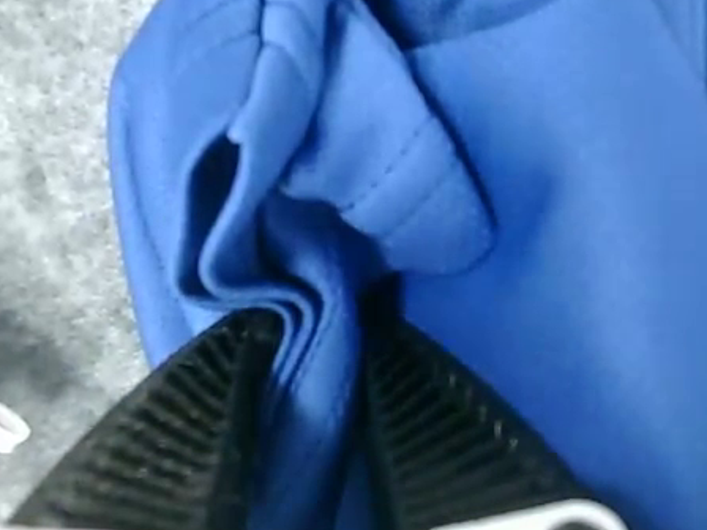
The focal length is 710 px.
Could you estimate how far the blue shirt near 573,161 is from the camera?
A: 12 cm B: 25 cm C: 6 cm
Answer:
A
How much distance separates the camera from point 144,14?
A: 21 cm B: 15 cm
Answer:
B
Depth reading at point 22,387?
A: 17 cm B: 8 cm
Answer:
A
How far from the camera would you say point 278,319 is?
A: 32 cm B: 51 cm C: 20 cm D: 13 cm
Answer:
D
